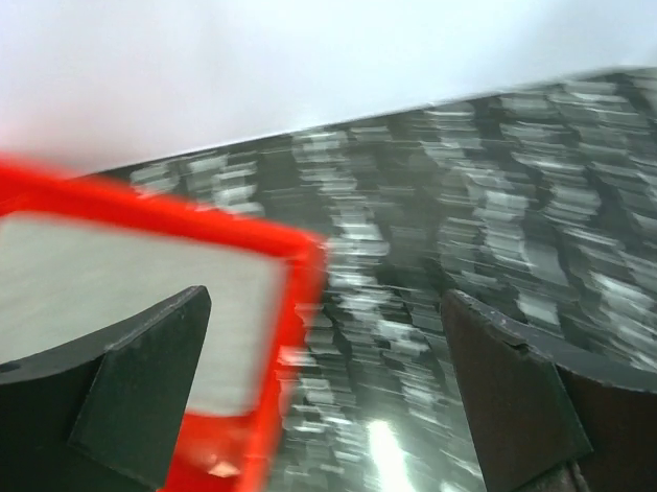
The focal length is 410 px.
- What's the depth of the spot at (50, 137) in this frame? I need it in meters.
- 0.492m
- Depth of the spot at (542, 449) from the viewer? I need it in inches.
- 3.1in
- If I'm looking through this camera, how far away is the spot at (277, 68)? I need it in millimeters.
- 498mm
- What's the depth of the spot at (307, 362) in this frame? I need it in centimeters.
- 48.6cm
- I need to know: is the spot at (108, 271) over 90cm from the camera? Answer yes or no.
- No
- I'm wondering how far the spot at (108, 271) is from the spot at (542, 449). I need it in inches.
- 20.0in
